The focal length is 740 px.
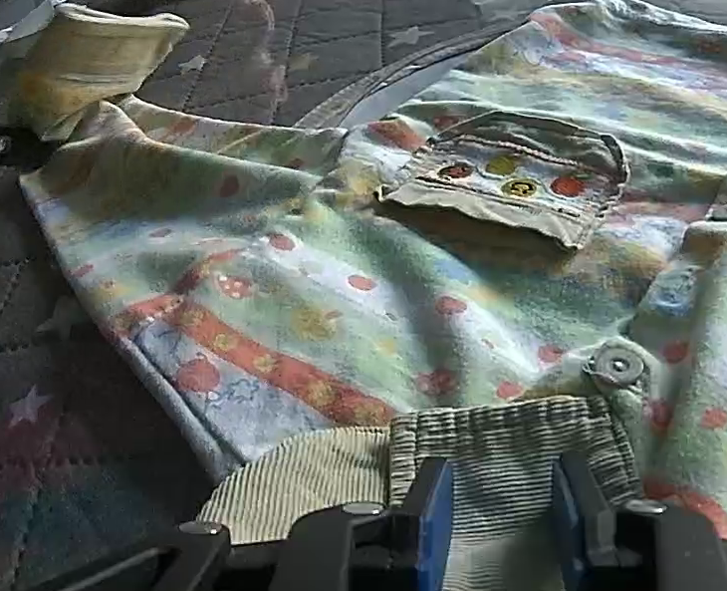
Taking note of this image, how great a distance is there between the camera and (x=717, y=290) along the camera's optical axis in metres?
0.186

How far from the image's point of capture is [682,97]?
0.303 meters

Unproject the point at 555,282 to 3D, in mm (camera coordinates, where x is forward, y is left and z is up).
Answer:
(227, -60, 4)

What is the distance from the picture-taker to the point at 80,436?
0.218 meters

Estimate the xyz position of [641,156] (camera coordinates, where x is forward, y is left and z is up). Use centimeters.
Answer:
(26.6, -10.6, 5.4)

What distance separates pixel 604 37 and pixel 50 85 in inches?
11.07

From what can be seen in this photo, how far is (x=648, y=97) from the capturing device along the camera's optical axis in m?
0.309

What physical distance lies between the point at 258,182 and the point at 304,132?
0.041m

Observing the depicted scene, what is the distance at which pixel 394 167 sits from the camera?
0.946 ft

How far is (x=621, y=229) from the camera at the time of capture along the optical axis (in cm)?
24.0

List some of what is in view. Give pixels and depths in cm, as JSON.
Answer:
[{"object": "small corduroy chest pocket", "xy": [510, 191], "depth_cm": 26.9}]

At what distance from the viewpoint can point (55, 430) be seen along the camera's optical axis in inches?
8.73

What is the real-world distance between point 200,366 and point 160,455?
0.095 ft

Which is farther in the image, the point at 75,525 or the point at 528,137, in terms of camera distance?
the point at 528,137

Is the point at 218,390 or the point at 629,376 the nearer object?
the point at 629,376

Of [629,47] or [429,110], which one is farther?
[629,47]

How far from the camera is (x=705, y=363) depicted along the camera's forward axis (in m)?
0.170

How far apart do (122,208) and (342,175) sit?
0.098 m
